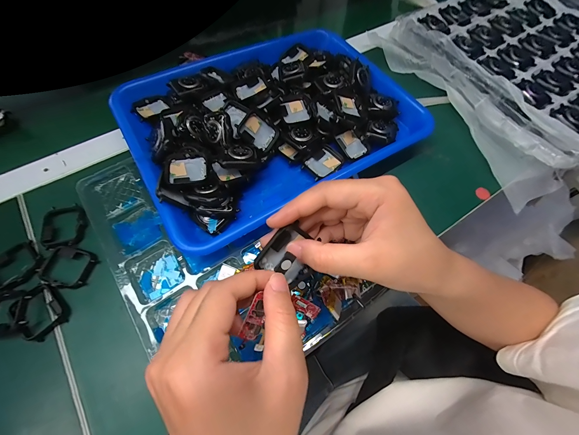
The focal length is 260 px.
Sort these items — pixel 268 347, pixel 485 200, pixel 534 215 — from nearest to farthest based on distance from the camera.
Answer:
pixel 268 347 < pixel 485 200 < pixel 534 215

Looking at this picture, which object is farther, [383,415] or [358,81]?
[358,81]

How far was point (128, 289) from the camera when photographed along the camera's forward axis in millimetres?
241

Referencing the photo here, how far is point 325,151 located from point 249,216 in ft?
0.392

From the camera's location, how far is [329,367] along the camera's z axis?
396mm

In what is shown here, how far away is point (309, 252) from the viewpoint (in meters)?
0.167

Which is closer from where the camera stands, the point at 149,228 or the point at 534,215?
the point at 149,228

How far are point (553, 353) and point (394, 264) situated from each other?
0.177 metres

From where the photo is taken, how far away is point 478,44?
352 millimetres

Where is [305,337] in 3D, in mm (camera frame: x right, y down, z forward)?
(15, 110, 236)

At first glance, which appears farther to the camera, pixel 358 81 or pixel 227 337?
pixel 358 81

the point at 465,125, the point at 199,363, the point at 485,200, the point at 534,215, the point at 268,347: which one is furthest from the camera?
the point at 534,215

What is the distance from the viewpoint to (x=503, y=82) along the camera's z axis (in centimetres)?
31.4

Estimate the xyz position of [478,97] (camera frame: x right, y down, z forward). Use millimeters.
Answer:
(253, -160, 344)

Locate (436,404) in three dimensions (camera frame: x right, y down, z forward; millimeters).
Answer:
(157, 200, 276)

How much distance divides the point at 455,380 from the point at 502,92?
34.9 cm

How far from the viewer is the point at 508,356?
0.239m

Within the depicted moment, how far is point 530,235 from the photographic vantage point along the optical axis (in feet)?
2.069

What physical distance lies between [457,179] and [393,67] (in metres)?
0.202

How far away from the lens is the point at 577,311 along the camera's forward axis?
0.770 ft

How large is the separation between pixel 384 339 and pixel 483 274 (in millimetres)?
178

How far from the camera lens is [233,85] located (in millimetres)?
315

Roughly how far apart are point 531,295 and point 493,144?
0.638ft
